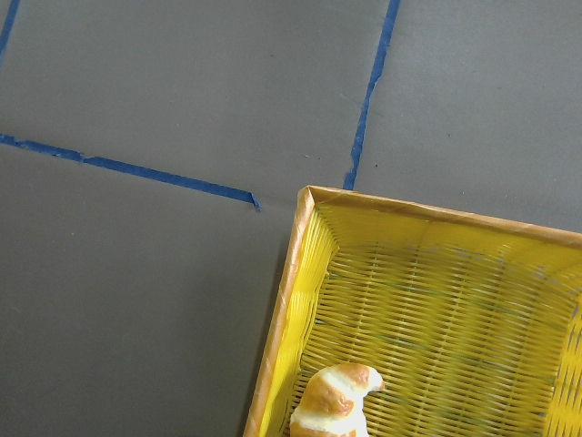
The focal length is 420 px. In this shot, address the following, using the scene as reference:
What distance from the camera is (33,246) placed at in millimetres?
424

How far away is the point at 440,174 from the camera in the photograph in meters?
0.394

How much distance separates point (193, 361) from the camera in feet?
1.297

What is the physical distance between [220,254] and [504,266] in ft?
0.843

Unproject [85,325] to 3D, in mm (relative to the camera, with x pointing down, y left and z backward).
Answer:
(105, 201, -409)

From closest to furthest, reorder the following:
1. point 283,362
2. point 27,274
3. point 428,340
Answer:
point 283,362 < point 428,340 < point 27,274

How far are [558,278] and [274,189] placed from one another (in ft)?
0.859

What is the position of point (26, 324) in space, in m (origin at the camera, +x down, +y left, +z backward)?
(0.106, 0.262, -0.415)

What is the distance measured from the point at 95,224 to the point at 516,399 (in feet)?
1.378

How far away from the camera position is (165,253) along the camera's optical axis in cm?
41.0

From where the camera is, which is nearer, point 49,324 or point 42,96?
point 49,324

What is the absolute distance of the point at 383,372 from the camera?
36.8 cm

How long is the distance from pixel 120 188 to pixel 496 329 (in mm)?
377

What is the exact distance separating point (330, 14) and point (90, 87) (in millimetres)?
259

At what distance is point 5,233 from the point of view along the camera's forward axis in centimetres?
42.8

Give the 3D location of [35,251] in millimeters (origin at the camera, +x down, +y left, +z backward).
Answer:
(35, 258, -423)

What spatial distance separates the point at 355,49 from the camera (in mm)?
416

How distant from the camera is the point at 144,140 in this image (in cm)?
42.6

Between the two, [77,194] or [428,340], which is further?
[77,194]

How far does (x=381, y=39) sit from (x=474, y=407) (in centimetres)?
34.9

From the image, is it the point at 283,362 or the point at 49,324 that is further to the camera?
the point at 49,324

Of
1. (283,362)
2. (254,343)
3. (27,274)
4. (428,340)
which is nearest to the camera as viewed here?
(283,362)

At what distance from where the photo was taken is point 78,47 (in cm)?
44.5
